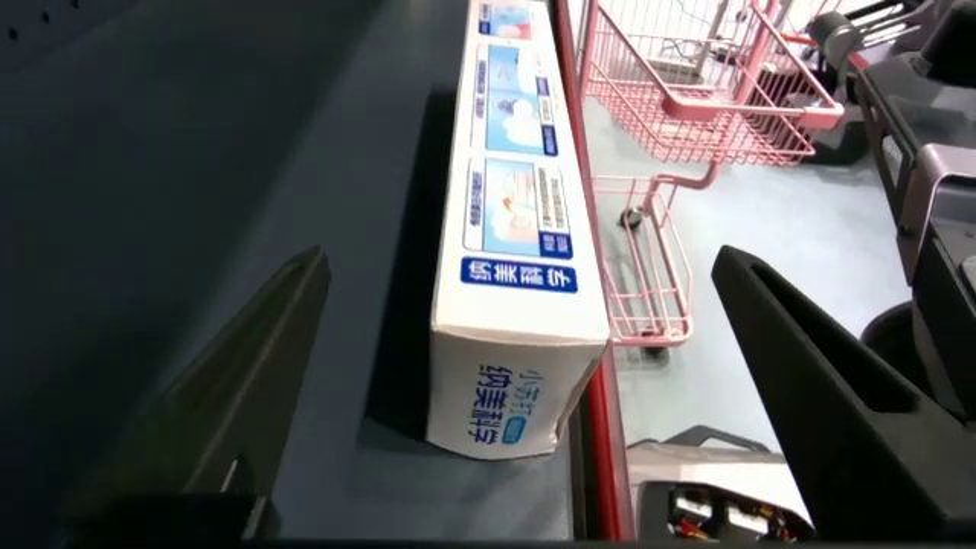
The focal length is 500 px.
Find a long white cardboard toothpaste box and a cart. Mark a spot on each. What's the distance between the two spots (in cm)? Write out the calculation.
Long white cardboard toothpaste box: pixel (520, 330), depth ≈ 11.1 cm
Cart: pixel (706, 60), depth ≈ 236.3 cm
Difference in the image plane ≈ 147.3 cm
Depth difference = 236.3 − 11.1 = 225.2 cm
Straight-line distance = √(difference in the image plane² + depth difference²) = √(147.3² + 225.2²) = 269.1 cm
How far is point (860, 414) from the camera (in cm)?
7.9
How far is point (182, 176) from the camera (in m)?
0.231
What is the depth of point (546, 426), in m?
0.137
